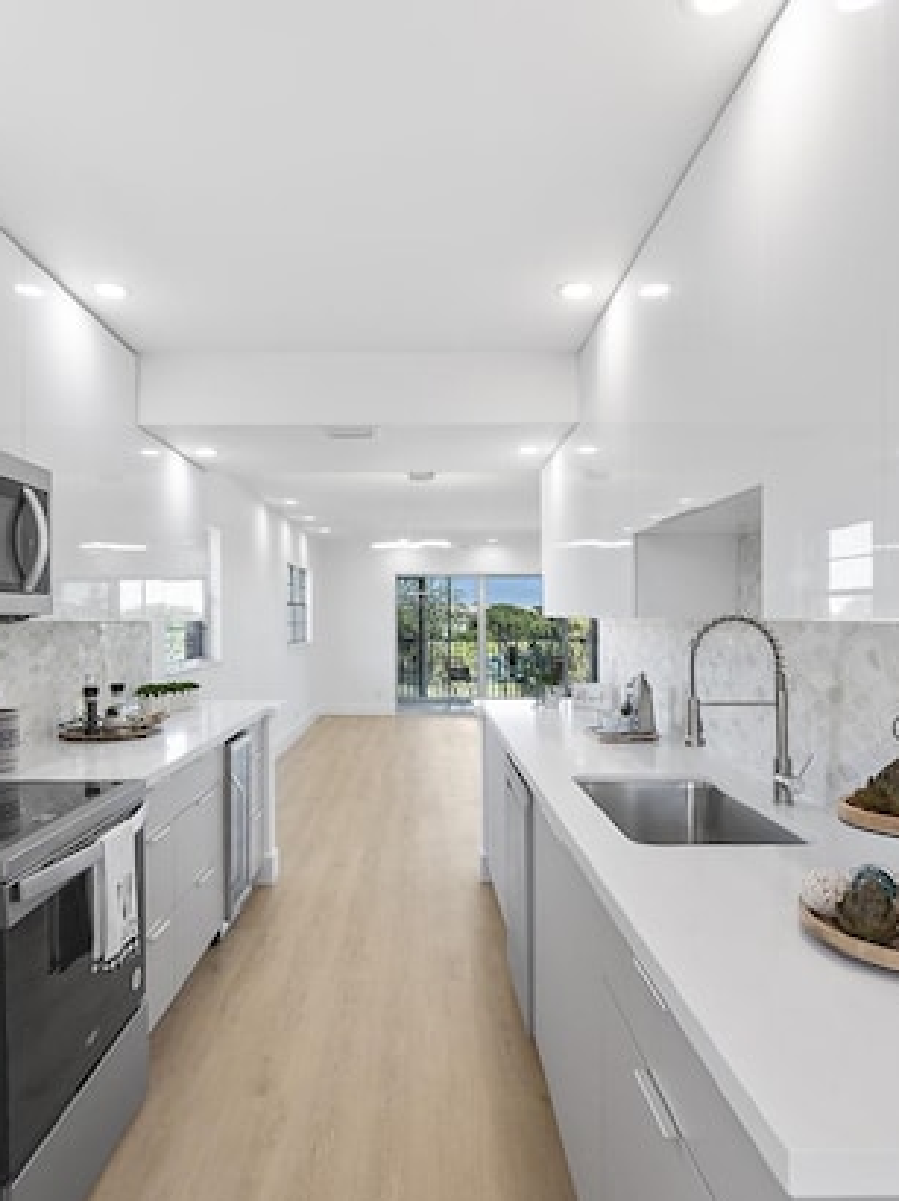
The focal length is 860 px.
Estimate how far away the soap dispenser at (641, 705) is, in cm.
322.9
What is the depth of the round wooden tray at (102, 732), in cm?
330.1
